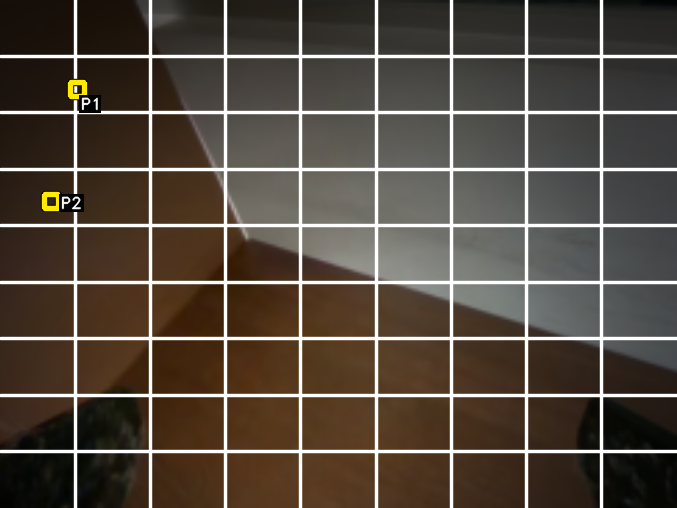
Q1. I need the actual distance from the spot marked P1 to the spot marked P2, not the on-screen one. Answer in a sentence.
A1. It's about 132 mm.

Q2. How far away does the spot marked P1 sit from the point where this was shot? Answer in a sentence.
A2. I'd say 544 mm.

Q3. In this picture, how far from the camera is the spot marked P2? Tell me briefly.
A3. Around 545 mm.

